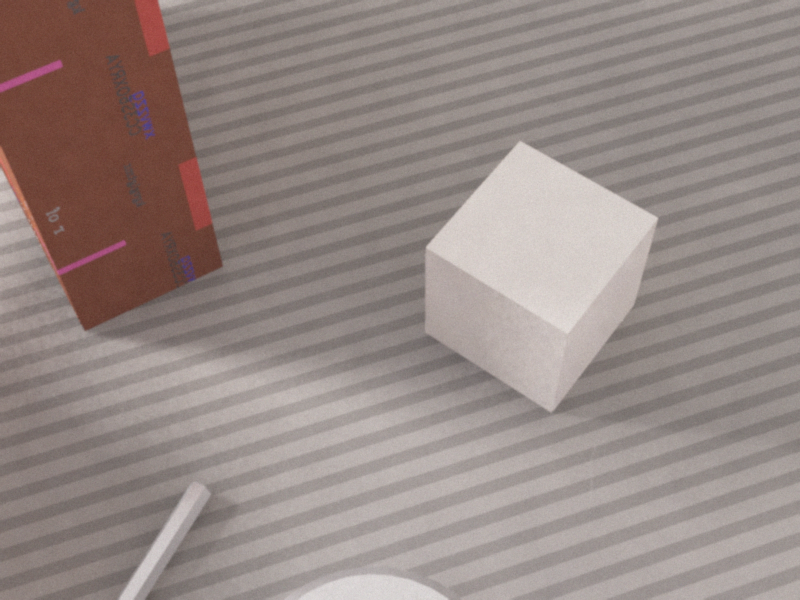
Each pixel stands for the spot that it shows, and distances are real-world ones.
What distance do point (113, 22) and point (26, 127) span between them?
4.4cm

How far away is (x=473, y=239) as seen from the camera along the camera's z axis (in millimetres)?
431

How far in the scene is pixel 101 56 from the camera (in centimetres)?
37.7

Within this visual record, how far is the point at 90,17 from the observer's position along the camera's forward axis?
363 millimetres

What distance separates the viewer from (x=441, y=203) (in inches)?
20.10

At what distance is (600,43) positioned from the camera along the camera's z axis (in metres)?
0.555

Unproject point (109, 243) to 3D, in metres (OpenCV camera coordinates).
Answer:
(-0.104, -0.020, 0.447)

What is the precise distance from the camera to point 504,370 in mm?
459

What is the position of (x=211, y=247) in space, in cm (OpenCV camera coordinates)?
(-7.3, -2.0, 48.1)

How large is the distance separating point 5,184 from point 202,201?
4.40 inches

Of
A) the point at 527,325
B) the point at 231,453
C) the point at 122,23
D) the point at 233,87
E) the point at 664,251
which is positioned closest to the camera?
the point at 122,23

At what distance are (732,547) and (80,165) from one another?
0.841 ft

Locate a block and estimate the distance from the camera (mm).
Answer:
[535, 273], 423 mm

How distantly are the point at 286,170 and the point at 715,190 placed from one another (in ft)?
0.582

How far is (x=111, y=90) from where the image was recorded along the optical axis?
1.279ft

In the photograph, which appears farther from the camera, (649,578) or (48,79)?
(649,578)

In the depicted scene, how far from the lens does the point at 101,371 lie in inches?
18.56

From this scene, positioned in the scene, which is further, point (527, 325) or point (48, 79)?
point (527, 325)
